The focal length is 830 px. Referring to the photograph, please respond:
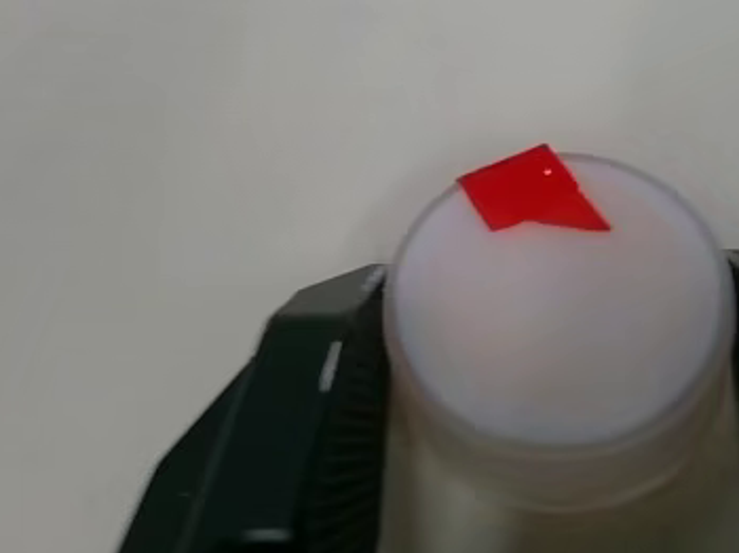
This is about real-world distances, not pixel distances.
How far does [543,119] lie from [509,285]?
0.029 m

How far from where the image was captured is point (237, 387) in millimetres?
79

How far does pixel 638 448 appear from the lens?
0.082 meters

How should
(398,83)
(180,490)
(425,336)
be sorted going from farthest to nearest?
(398,83) > (425,336) > (180,490)

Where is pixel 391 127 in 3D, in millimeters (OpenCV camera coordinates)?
(3, -20, 111)

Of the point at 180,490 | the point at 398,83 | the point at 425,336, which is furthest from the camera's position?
the point at 398,83

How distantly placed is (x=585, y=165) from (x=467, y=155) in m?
0.016

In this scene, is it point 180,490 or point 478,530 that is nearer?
point 180,490

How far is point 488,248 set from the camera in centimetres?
9.3

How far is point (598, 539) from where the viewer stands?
8.7 cm

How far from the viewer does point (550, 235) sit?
0.092 meters

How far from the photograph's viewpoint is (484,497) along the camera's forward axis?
0.305 feet

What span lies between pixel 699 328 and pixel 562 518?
0.025 meters

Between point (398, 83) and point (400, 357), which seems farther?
point (398, 83)

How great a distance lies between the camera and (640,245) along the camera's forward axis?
0.090 m

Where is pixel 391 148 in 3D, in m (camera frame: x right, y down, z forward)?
(0.003, -0.017, 0.109)

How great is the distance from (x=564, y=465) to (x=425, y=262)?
2.7cm

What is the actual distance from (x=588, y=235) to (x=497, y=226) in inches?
0.41

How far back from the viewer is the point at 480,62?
0.374 feet

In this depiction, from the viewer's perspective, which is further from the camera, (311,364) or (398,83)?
(398,83)

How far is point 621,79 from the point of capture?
0.109 metres

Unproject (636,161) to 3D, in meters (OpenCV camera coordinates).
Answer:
(0.034, -0.014, 0.101)

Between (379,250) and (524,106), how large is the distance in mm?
29
